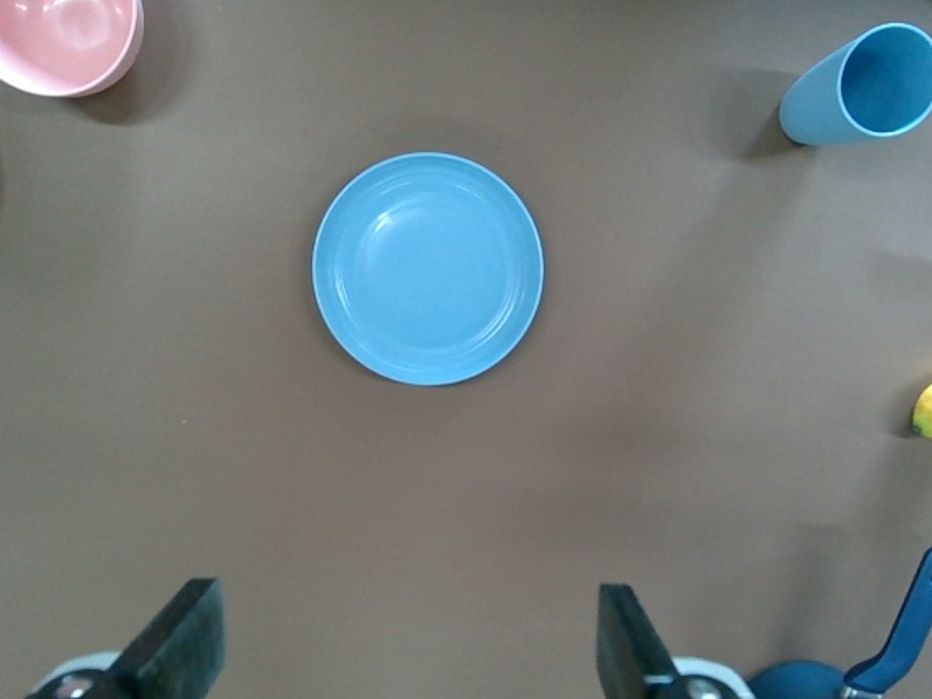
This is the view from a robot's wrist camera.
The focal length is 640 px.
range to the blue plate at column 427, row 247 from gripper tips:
17 inches.
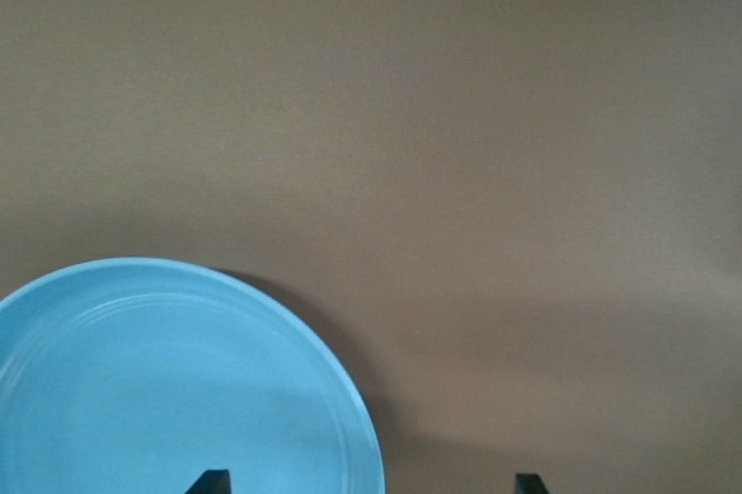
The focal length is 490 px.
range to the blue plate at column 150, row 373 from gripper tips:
5 inches.
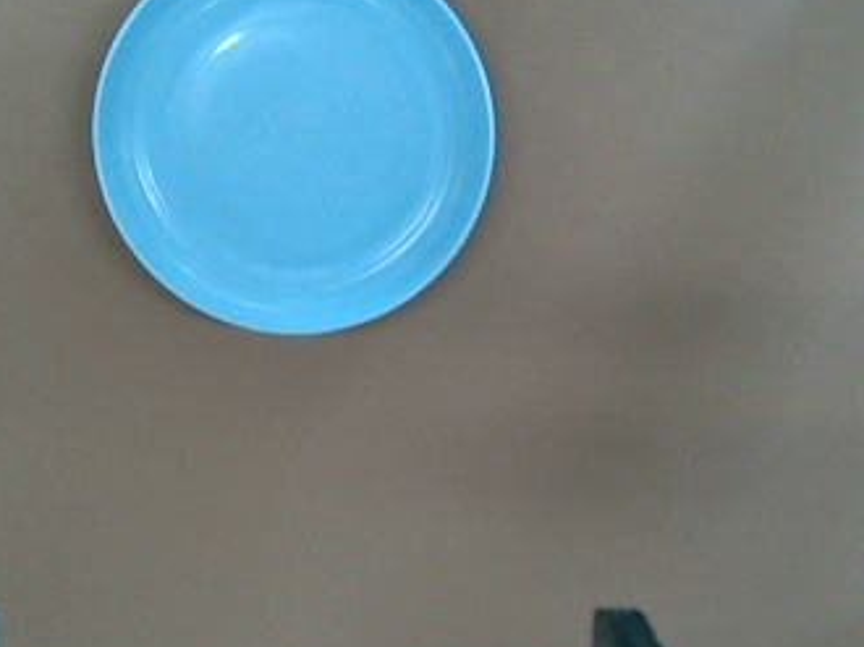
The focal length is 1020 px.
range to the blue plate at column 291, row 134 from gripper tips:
15 inches.
